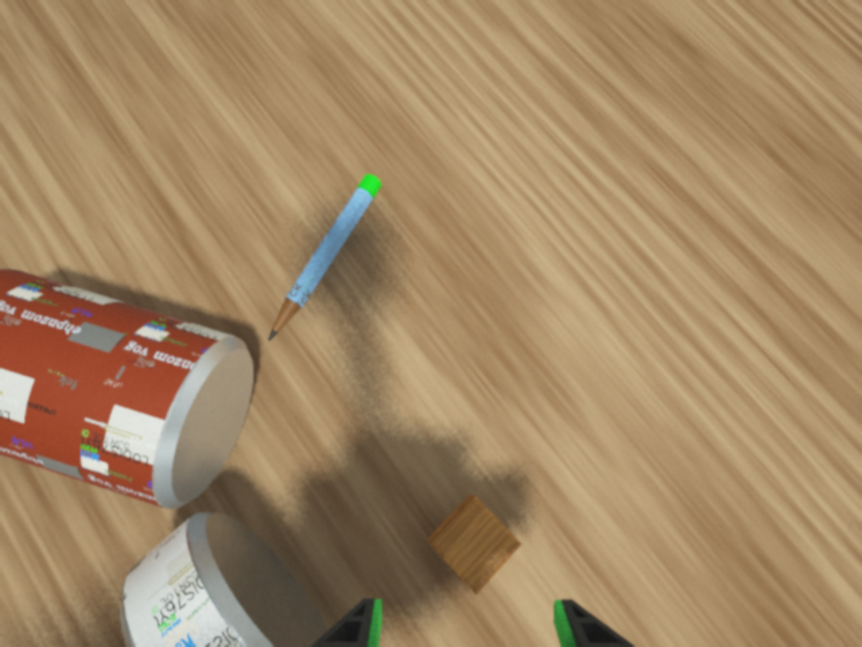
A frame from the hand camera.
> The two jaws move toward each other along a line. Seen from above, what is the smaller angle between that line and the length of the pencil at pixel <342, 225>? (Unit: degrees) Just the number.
62
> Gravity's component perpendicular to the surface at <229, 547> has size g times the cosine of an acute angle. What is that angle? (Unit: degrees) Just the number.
90
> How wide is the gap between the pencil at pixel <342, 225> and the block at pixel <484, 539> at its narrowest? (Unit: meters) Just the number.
0.122
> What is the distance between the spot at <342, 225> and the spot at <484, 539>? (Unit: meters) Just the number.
0.168
